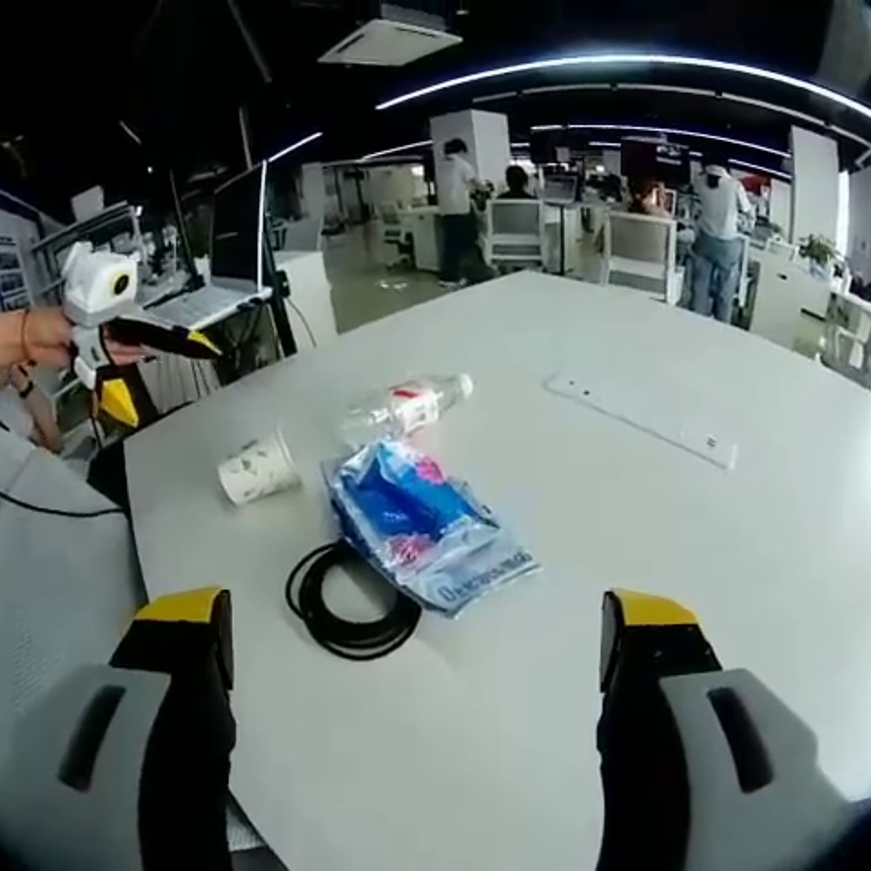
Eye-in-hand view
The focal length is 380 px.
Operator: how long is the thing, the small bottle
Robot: About 0.180 meters.
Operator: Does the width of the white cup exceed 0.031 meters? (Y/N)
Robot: Y
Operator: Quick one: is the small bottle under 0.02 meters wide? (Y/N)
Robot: N
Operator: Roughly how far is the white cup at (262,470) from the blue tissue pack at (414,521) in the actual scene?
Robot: Close to 0.179 meters.
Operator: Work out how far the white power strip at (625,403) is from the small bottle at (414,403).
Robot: Roughly 0.295 meters.
